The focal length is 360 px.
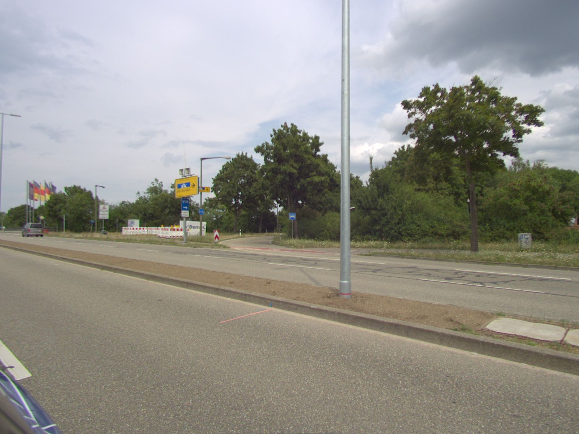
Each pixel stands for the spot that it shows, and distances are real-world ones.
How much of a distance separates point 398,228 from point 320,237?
446 inches

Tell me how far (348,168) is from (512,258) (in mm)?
12973

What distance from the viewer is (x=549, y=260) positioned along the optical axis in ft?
47.0

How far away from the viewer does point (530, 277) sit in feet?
34.2

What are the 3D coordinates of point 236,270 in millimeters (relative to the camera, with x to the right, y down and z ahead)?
(-1656, 1628, 11412)

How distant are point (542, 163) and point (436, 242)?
30625mm

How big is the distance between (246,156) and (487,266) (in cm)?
5555

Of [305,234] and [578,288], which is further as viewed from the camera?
[305,234]

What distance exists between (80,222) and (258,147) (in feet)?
190

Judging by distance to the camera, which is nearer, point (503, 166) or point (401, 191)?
point (503, 166)

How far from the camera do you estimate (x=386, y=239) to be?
28.1 meters

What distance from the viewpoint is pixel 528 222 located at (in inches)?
851

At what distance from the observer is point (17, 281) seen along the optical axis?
32.0 feet

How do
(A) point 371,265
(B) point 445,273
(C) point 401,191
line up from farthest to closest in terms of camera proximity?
1. (C) point 401,191
2. (A) point 371,265
3. (B) point 445,273

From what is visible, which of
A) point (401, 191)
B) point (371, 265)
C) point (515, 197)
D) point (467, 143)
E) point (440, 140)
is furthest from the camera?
point (401, 191)

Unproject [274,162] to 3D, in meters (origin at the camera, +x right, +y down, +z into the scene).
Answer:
(-1.33, -5.00, 34.02)

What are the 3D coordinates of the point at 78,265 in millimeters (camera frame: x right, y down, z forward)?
(-7282, 1641, 12861)

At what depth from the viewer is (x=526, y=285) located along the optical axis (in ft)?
28.4

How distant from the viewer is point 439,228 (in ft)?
82.5

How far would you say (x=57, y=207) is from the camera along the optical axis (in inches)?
3072

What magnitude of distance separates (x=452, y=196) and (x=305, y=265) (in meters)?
39.6

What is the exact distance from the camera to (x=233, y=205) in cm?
6656

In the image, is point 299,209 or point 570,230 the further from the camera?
point 299,209
